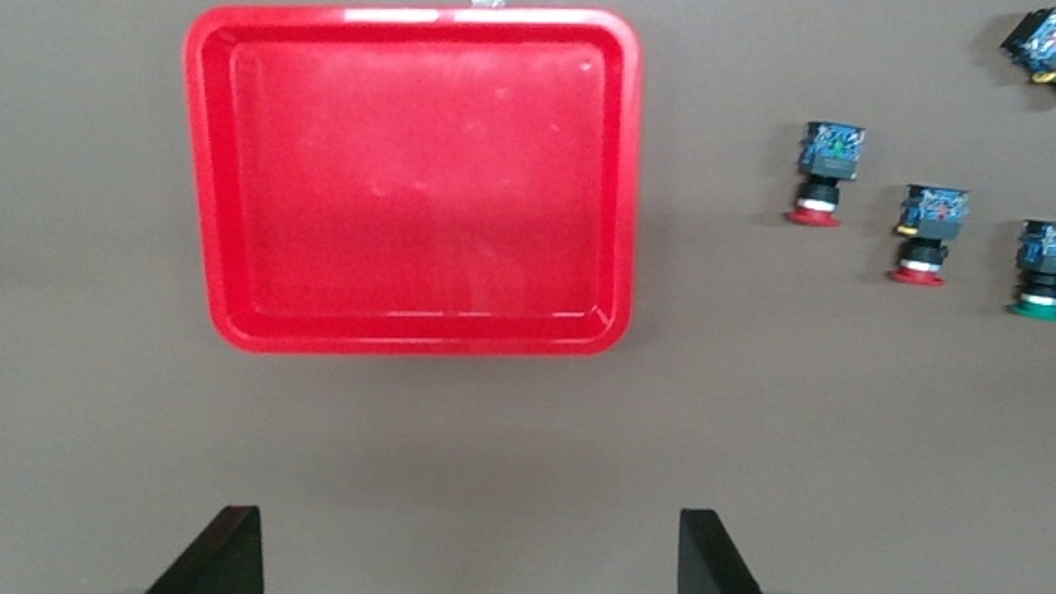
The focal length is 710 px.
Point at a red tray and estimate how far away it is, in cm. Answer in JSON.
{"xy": [415, 174], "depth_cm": 55.4}
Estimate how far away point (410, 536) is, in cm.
63.2
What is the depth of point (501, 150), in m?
0.551
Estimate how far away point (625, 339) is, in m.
0.590
